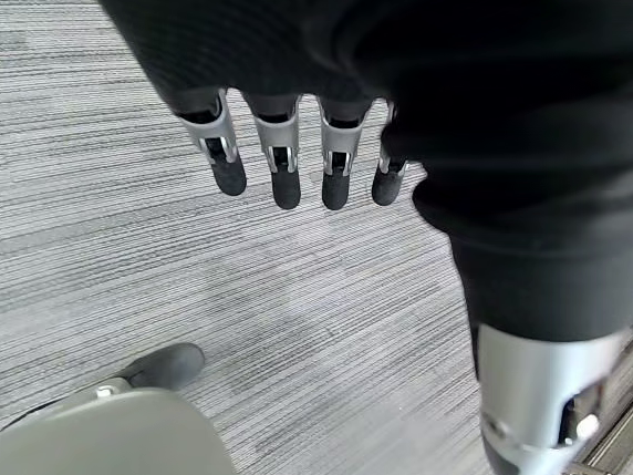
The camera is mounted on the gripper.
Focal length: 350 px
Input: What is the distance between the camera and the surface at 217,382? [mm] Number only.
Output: 533
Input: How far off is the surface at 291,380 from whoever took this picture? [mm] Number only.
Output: 572
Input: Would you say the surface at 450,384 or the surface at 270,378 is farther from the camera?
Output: surface at 450,384
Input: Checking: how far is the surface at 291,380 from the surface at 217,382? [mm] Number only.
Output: 119
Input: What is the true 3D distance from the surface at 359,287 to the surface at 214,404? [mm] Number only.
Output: 312
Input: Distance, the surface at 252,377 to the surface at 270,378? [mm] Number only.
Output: 29
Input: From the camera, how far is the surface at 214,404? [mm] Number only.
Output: 525
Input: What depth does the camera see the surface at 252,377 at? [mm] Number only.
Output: 552
